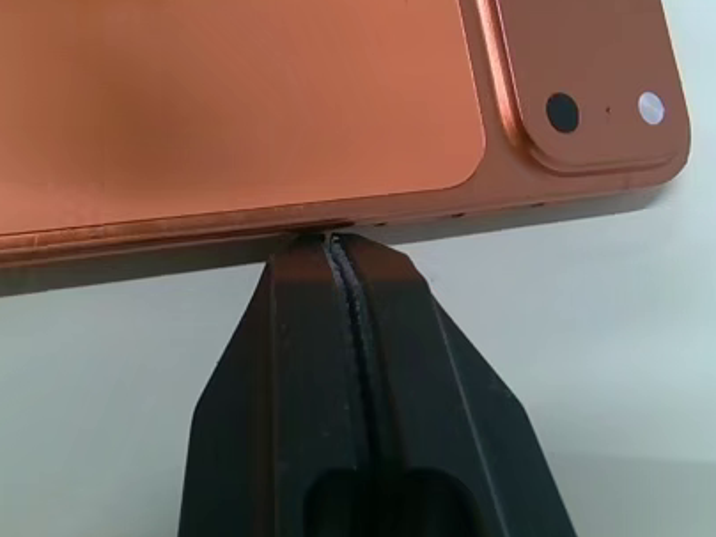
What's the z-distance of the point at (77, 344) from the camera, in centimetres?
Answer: The camera is 8.6 centimetres from the point at (77, 344).
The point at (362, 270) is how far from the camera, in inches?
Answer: It's about 3.2 inches away.
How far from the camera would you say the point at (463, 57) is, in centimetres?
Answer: Looks like 10.5 centimetres.
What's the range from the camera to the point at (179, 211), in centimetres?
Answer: 8.3 centimetres.
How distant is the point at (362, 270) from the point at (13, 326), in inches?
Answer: Roughly 1.7 inches in a straight line.
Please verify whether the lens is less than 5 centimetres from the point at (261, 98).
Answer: no
